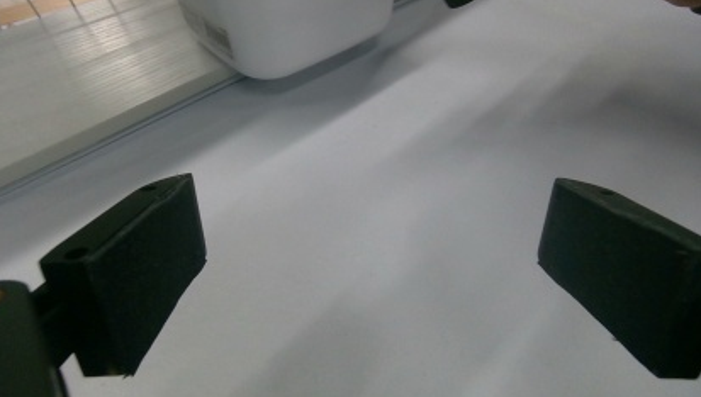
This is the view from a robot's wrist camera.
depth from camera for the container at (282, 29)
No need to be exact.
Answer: 19cm.
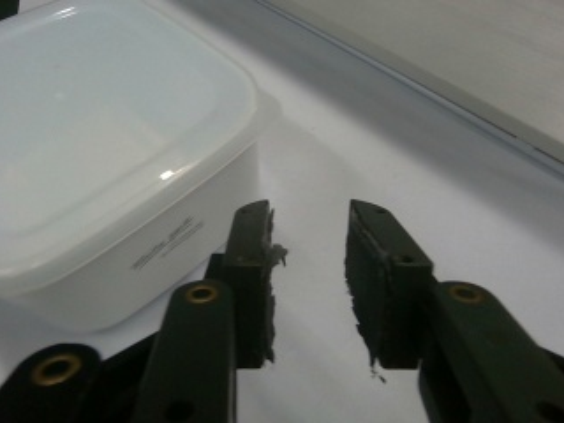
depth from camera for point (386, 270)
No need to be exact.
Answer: 8cm.
